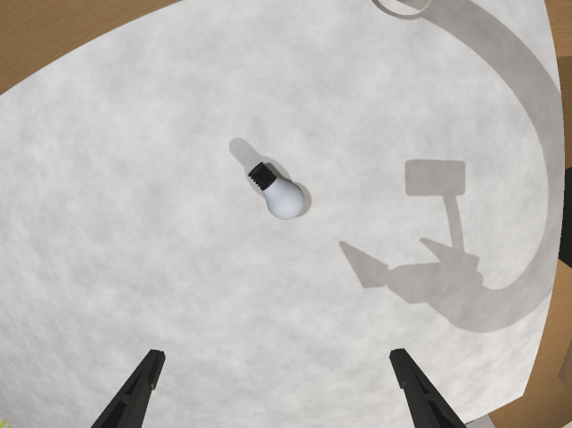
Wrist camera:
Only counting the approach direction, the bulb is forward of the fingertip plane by 279 millimeters.
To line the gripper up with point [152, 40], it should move 159 millimeters left and 166 millimeters up.
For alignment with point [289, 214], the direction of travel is right.
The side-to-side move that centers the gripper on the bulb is 2 millimeters right.
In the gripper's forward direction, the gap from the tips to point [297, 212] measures 279 millimeters.
